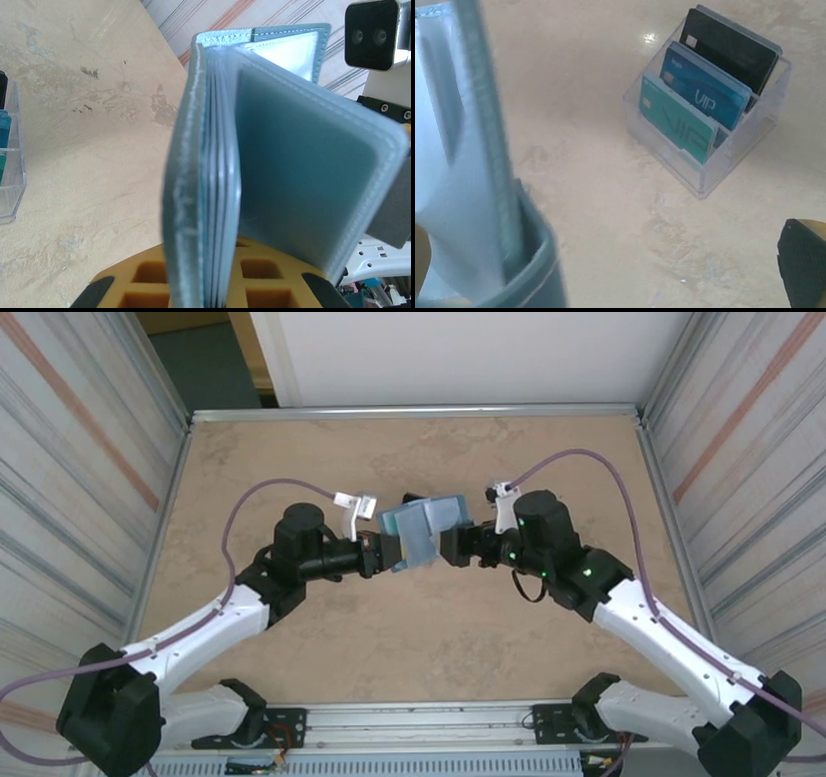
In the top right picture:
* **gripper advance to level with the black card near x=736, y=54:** 0.206 metres.
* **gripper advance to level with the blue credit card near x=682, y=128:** 0.198 metres.
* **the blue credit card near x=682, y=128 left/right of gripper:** Right.
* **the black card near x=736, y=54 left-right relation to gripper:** Right.
